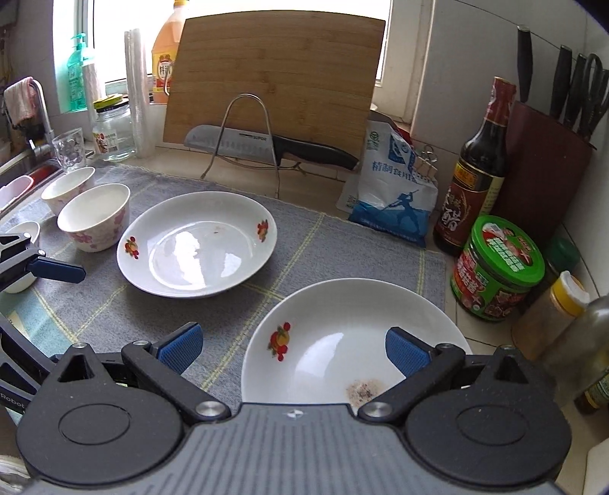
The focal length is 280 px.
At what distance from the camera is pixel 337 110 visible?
1.186ft

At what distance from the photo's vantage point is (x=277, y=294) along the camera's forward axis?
0.28m

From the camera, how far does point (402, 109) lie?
1.458ft

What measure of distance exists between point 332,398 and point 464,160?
0.30 meters

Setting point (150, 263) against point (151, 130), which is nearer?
point (150, 263)

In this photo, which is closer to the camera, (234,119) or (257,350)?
(257,350)

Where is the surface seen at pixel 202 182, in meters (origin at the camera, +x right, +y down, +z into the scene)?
(-0.154, -0.131, 0.444)

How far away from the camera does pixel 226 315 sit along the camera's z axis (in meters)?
0.26

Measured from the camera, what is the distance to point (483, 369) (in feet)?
0.22

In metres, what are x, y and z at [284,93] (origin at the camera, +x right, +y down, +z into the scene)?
(-0.015, -0.250, 0.371)

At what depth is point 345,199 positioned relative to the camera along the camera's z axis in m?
0.42

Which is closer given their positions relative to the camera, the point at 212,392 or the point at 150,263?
the point at 212,392

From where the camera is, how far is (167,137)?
1.483 feet

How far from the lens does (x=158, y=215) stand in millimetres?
332

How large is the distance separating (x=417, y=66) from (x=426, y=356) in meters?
0.51

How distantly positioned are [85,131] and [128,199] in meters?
0.66

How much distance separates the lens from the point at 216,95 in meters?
0.40

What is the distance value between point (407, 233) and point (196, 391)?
1.110ft

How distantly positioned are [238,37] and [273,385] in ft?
1.59

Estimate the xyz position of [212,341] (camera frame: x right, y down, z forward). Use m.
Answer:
(-0.073, 0.071, 0.238)

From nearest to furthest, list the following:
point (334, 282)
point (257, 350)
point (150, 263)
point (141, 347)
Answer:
point (141, 347) → point (257, 350) → point (334, 282) → point (150, 263)

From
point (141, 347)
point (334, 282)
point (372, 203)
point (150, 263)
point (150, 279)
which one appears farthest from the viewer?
point (372, 203)

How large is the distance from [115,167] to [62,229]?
0.965 feet
